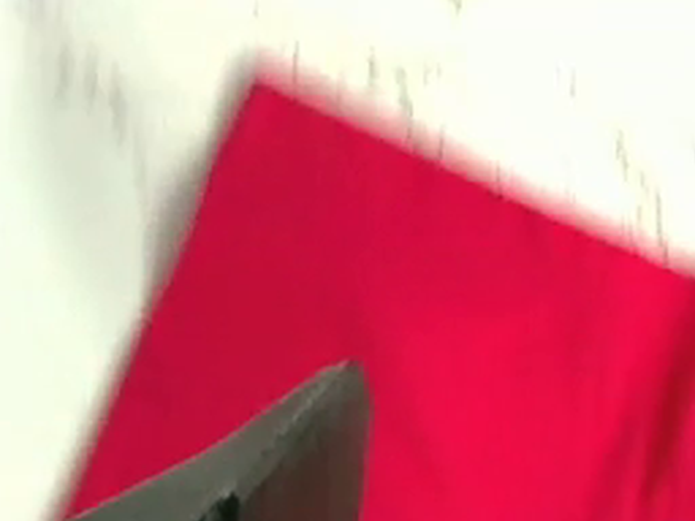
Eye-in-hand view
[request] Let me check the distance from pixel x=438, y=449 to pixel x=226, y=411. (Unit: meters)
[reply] My estimate is 0.057 meters.
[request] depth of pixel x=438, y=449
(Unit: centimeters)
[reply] I'd estimate 28.8 centimeters.
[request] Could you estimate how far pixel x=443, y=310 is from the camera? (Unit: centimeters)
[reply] The camera is 29.0 centimeters from pixel x=443, y=310.
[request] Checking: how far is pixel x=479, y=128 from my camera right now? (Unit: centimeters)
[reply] Its depth is about 29.5 centimeters.
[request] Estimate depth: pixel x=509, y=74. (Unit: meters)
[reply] Roughly 0.299 meters.
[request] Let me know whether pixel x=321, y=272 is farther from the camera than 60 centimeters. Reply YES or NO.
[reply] NO
